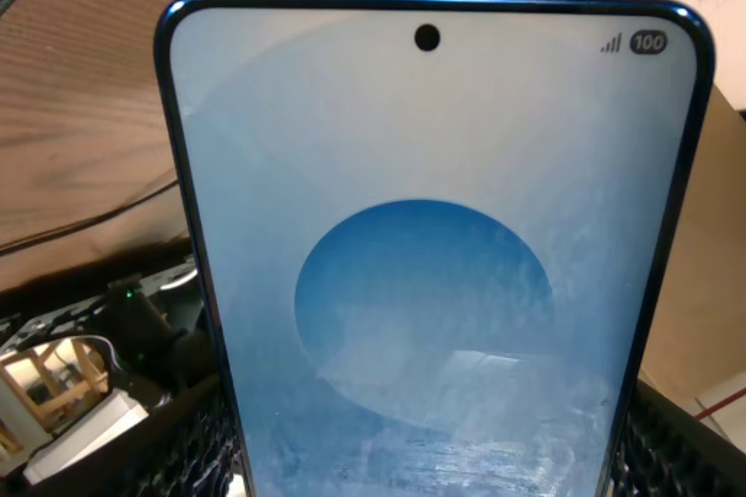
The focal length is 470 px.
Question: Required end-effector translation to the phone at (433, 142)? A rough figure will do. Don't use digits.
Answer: zero centimetres to the right, five centimetres up, one centimetre back

